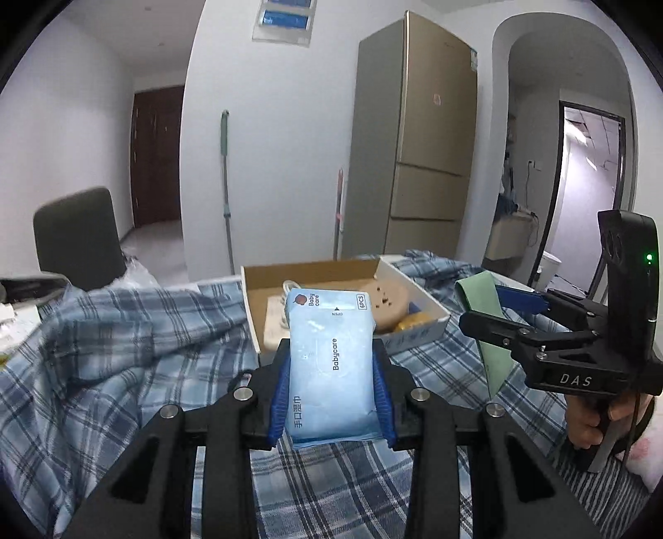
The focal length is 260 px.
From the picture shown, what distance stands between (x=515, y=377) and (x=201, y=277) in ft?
4.831

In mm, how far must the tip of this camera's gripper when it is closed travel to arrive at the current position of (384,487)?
129

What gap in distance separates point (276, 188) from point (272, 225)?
0.209 meters

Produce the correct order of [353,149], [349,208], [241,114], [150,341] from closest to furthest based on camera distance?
[150,341] < [241,114] < [353,149] < [349,208]

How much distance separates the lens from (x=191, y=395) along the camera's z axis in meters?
0.198

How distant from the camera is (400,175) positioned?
1014mm

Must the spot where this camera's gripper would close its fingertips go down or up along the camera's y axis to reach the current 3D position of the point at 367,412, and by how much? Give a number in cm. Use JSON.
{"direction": "down", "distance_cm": 1.8}

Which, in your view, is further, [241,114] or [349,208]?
[349,208]

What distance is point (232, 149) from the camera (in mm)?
1112

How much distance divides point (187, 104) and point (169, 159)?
8.801 feet

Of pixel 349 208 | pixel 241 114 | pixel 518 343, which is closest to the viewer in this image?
pixel 518 343

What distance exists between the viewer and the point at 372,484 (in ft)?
0.475

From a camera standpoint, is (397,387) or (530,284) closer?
(397,387)

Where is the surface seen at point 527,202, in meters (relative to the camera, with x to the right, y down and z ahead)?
(1.995, -0.787, 1.928)

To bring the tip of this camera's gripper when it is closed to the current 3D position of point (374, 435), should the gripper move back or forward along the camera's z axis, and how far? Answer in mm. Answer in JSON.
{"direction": "back", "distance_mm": 40}

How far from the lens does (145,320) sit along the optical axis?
213mm

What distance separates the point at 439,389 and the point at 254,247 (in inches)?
51.51

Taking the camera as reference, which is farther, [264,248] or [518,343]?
[264,248]

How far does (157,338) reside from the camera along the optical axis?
216 millimetres

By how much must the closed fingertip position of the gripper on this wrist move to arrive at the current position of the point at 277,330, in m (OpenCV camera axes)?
(-0.052, 0.014, 0.111)

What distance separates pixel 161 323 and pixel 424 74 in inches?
50.41

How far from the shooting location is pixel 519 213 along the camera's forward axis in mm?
1682

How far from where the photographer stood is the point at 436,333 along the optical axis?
1.002 ft

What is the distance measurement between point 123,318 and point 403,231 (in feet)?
3.749

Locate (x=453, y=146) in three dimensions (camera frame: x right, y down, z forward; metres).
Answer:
(0.612, -0.665, 1.037)

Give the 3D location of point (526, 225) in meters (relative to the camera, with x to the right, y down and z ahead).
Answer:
(1.780, -0.495, 1.782)

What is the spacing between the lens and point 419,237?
1.206 meters
